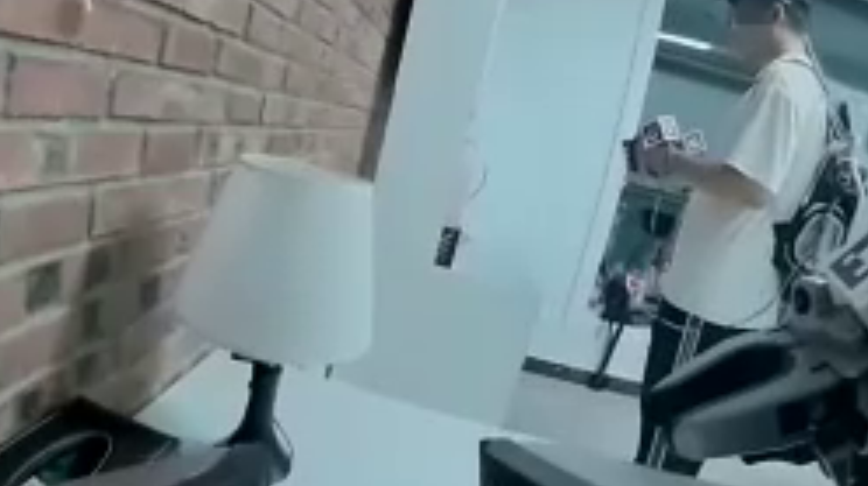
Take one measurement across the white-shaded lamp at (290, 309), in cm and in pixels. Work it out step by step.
Real size: about 19.8 cm
Opposite edges: (190, 265), (370, 344)
Size in the image = sqrt((370 - 190)^2 + (344 - 265)^2) = 197 px
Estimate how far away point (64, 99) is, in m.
0.41
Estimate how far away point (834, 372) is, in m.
0.22
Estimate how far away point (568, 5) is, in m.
2.57
